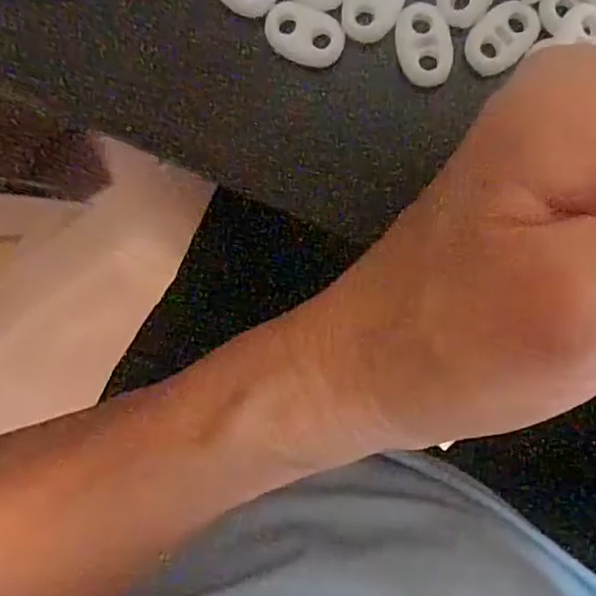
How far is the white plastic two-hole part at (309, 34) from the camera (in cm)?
17.6
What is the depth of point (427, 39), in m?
0.172
